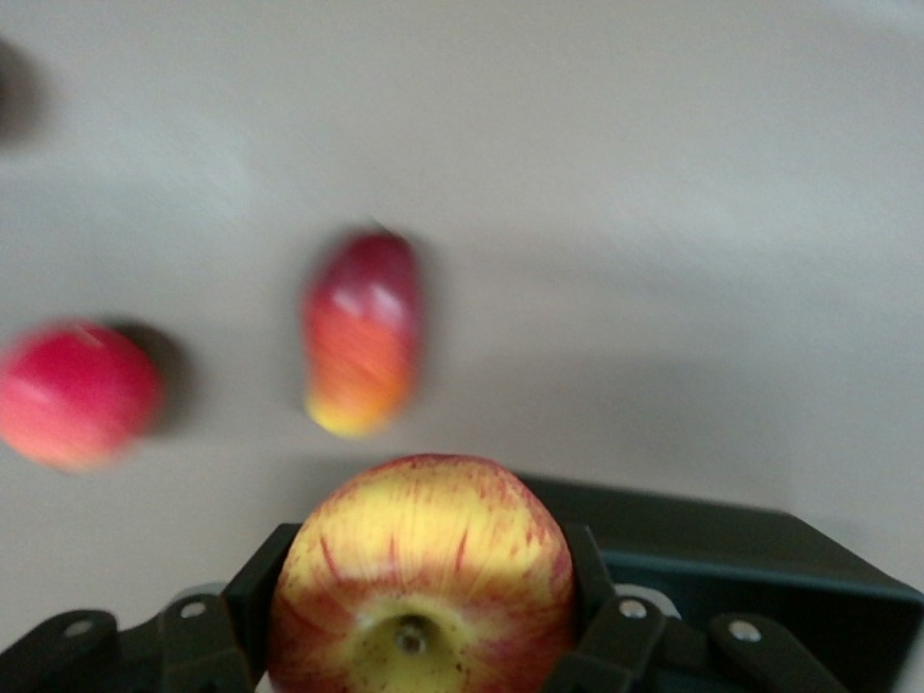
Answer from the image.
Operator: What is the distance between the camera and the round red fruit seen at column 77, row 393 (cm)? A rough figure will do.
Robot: 29 centimeters.
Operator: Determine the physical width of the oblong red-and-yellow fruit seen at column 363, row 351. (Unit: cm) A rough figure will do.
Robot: 7 centimeters.
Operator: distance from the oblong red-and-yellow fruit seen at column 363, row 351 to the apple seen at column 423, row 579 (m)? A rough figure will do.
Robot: 0.19 meters.
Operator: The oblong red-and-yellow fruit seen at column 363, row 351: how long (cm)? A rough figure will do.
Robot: 11 centimeters.
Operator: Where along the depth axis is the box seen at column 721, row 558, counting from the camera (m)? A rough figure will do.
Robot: 0.31 meters.
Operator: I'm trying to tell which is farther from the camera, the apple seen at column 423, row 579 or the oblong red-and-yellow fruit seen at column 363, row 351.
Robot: The oblong red-and-yellow fruit.
